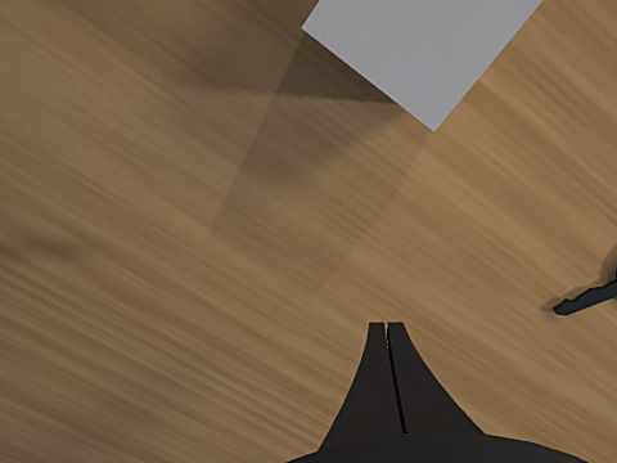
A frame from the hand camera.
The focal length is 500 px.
How far away does the block at x=419, y=45 sit from the point where this was shot?
Options: 109 millimeters | 154 millimeters
109 millimeters
From where this photo was taken, how far away is the spot at x=135, y=252?
Options: 171 millimeters | 290 millimeters
171 millimeters
Distance, the block at x=419, y=45 to the spot at x=158, y=143?
Options: 84 millimeters | 39 millimeters
84 millimeters
Tell me which of the spot at x=253, y=89 and the spot at x=454, y=313 is more distant from the lens.
Options: the spot at x=454, y=313 | the spot at x=253, y=89
the spot at x=454, y=313
Can you tell how far the spot at x=158, y=143 is from the camera?
Options: 155 millimeters | 74 millimeters
155 millimeters
Give me the range from the camera to the spot at x=12, y=268.
Options: 86 millimeters | 749 millimeters | 364 millimeters | 177 millimeters
177 millimeters
Give the depth of the spot at x=509, y=207 relative to the camera.
Options: 536 millimeters | 289 millimeters | 156 millimeters | 993 millimeters
156 millimeters
